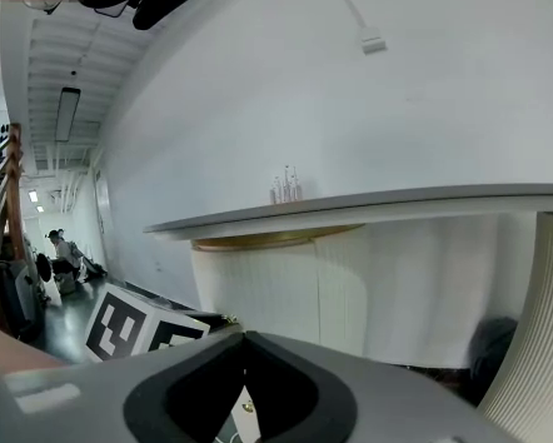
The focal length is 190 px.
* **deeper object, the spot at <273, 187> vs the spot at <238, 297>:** spot at <273, 187>
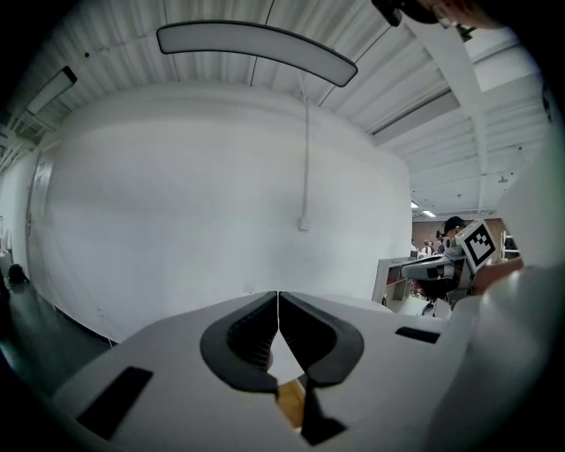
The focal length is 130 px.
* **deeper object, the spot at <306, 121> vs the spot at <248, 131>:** spot at <306, 121>
